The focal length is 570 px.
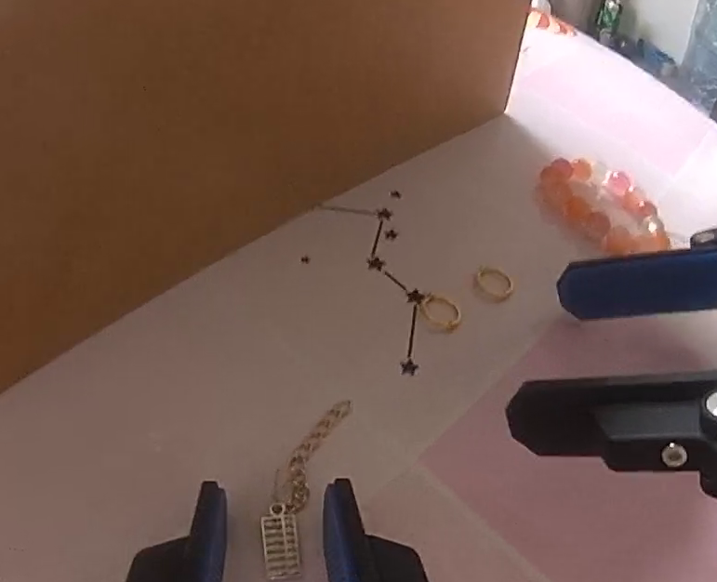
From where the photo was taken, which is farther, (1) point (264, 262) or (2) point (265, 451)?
(1) point (264, 262)

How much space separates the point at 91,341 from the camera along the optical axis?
0.455 feet

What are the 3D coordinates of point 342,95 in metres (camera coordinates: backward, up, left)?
(-0.154, 0.055, 0.003)

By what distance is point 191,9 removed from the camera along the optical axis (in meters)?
0.10

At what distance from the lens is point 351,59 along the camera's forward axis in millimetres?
146

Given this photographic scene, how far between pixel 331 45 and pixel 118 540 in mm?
128

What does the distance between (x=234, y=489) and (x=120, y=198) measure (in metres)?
0.07

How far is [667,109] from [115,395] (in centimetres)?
30.0

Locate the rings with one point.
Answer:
(444, 312)

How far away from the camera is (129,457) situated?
11.9 cm

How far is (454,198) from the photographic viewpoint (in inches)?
7.50

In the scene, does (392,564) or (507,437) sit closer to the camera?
(392,564)

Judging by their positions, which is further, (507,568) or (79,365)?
(79,365)

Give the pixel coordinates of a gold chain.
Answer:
[304,452]

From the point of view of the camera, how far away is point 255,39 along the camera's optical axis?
4.68 inches

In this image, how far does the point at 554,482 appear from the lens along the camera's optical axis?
127mm

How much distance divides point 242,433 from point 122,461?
29 mm

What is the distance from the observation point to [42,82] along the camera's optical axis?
0.287 feet

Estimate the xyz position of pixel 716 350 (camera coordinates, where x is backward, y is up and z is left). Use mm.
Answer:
(-168, -16, -124)
